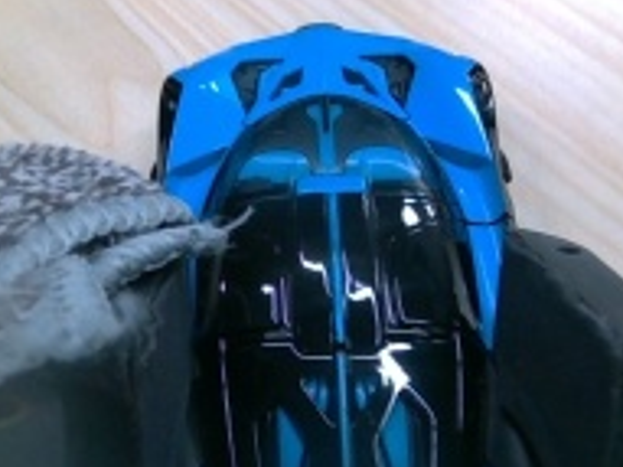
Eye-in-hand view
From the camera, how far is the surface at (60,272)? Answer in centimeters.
Depth: 7.8 centimeters.
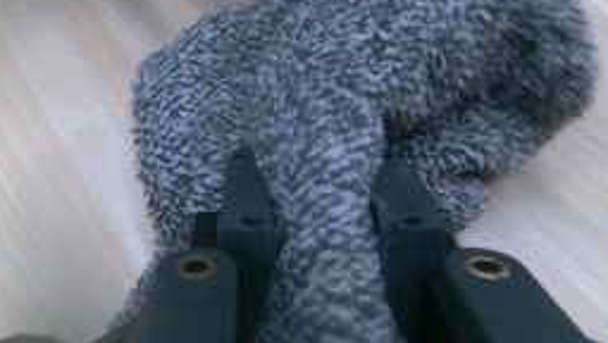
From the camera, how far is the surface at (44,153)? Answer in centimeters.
Depth: 14.4 centimeters.
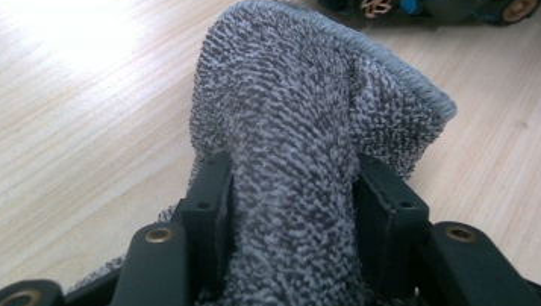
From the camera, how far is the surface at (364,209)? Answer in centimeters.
Depth: 8.2 centimeters.
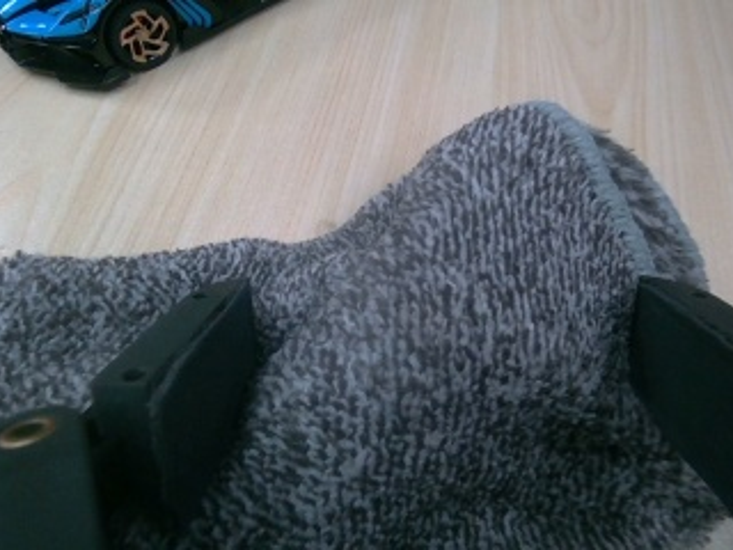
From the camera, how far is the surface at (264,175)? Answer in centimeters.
Depth: 14.7 centimeters.
